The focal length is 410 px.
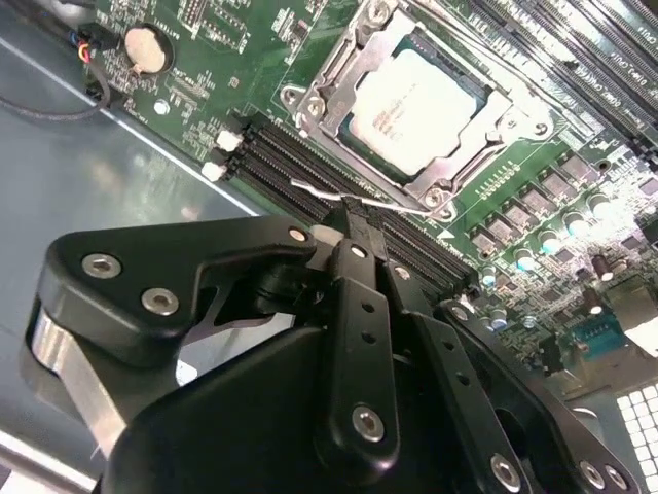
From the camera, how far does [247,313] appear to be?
0.343 feet

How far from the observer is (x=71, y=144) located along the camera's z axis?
185 millimetres

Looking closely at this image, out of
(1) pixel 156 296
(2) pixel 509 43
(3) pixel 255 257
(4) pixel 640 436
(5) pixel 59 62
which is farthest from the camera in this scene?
(5) pixel 59 62

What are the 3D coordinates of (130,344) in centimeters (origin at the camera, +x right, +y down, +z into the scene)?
(-3.2, 1.6, 6.5)

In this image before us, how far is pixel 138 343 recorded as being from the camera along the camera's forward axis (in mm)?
65

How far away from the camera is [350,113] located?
7.05 inches

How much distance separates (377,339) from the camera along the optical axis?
83 mm

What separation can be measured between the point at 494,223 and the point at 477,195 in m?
0.02

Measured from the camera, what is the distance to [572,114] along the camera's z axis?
0.537 feet

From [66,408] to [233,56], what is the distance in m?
0.16

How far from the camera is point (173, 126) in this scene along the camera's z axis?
0.696ft

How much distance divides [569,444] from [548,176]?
124 mm

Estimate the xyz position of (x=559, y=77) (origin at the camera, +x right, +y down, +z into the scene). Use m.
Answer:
(0.090, -0.064, 0.155)

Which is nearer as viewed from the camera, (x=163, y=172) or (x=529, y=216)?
(x=529, y=216)

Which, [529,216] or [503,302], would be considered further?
[503,302]

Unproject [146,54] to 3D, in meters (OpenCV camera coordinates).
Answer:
(-0.083, -0.088, 0.186)

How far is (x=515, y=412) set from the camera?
95mm

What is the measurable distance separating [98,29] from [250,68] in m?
0.07

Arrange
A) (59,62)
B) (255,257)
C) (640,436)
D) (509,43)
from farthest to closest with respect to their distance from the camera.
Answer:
(59,62), (640,436), (509,43), (255,257)

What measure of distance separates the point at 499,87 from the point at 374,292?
11.2cm

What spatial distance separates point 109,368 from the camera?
6.5cm

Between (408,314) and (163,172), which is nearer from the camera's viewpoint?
(408,314)
